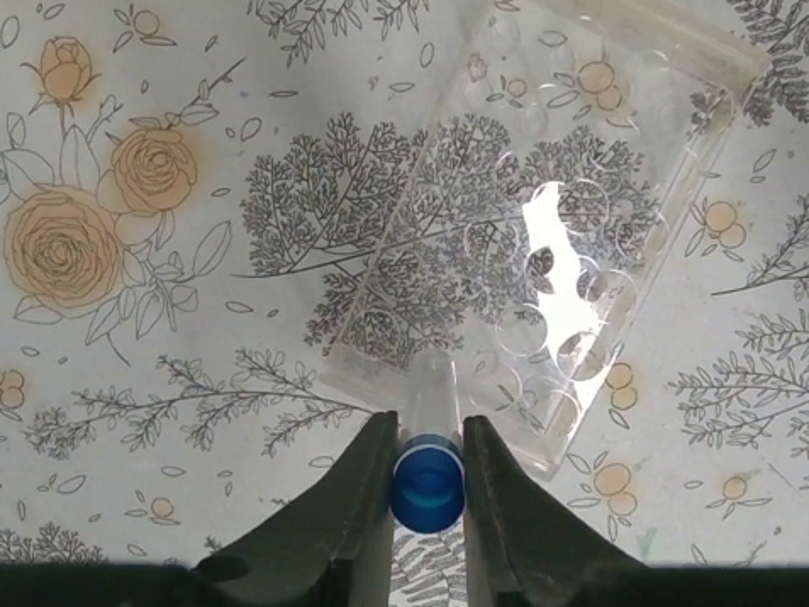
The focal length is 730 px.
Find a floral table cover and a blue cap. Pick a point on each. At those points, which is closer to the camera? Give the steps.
Floral table cover: pixel (61, 117), depth ≈ 22.8 cm
Blue cap: pixel (426, 494), depth ≈ 12.0 cm
Depths: 12.0 < 22.8
Closer to the camera: blue cap
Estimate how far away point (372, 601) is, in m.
0.084
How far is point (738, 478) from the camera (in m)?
0.252
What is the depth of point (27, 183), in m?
0.232
